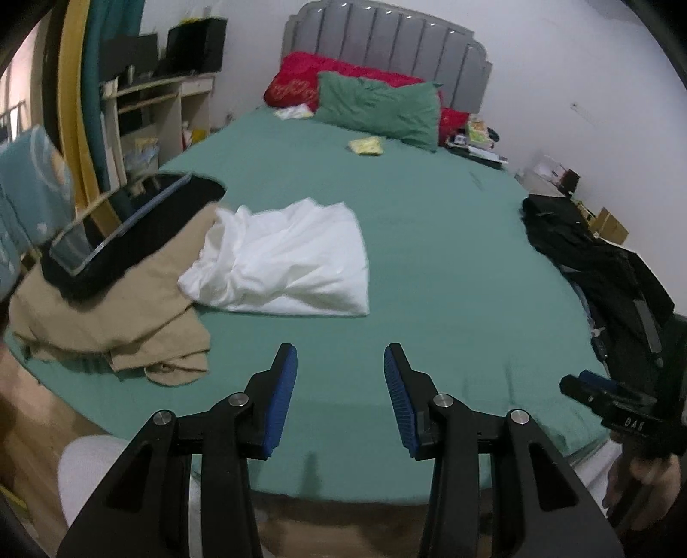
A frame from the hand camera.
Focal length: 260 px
Prompt: what depth is the green bed sheet @ [451, 258] at
Answer in centimetres. A rough figure will do.
Response: 48 centimetres

Prompt: Please determine whether the folded white garment @ [284, 262] is closer to the camera than pixel [510, 154].
Response: Yes

Prompt: How far does the black cloth @ [142, 232] lie from the point of view of this shot? Answer in centimetres. A rough figure will do.
Response: 27 centimetres

Prompt: Estimate the camera's range to pixel [246, 365]. Answer in centimetres. A rough figure will do.
Response: 27 centimetres

Prompt: Compute the depth of pixel [300, 312] in camera coordinates. Answer in centimetres. A rough figure will do.
Response: 33 centimetres

Prompt: How far is the green bed sheet @ [451, 258] located from the folded white garment @ [284, 262]? Answer in centimetres. A rough figure will do.
Response: 32 centimetres

Prompt: Depth of pixel [442, 159] from the viewer? Answer in centimetres. A rough figure will do.
Response: 102 centimetres

Prompt: Which object has the greater depth, pixel [284, 461] or pixel [256, 430]?
Response: Pixel [284, 461]

